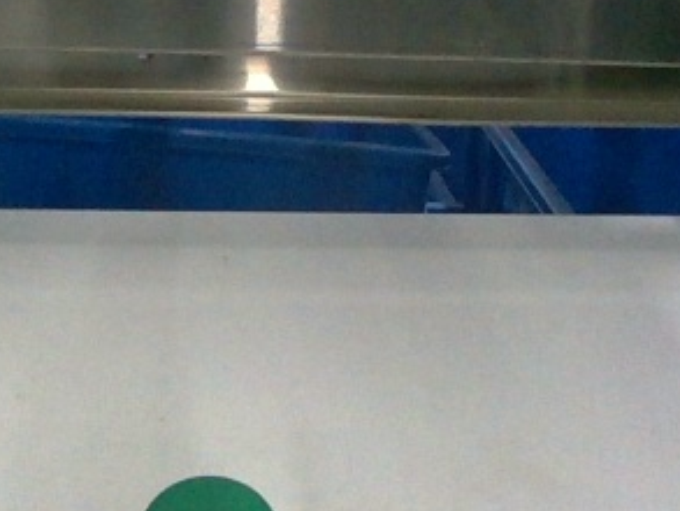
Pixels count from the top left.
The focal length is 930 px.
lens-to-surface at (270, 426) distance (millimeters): 380
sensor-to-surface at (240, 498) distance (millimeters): 243
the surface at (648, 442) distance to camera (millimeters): 397
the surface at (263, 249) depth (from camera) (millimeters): 482
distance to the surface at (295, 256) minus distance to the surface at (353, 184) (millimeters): -328
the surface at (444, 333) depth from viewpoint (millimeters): 442
